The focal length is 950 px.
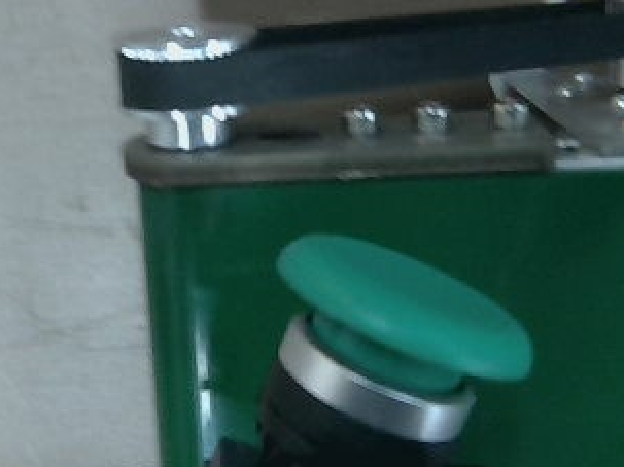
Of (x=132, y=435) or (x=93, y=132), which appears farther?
(x=132, y=435)

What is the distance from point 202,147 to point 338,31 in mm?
35

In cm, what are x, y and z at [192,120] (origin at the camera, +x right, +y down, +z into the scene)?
(-2.2, -2.1, 17.6)

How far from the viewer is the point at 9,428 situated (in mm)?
277

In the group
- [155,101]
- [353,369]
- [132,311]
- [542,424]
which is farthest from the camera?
[132,311]

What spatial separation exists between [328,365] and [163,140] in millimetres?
63

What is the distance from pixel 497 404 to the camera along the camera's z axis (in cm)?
19.8

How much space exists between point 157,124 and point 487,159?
2.44 inches

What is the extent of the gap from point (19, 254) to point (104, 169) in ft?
0.113

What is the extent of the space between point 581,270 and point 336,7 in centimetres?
9.3

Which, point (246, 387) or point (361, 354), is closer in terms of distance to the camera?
point (361, 354)

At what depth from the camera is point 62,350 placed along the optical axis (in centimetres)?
26.9

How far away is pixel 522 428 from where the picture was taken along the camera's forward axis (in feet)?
0.656

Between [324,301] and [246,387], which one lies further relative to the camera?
[246,387]

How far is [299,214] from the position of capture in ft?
0.593

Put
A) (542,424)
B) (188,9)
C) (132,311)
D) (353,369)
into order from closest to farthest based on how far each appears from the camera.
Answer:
(353,369) → (542,424) → (188,9) → (132,311)

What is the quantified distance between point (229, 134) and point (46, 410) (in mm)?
133

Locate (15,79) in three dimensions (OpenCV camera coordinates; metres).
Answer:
(-0.076, -0.040, 0.239)

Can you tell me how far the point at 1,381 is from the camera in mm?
271

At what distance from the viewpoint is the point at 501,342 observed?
139mm

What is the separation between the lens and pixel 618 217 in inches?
7.28

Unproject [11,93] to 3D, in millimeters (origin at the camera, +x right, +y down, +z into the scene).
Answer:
(-78, -36, 241)

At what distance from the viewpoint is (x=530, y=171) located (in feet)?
0.594
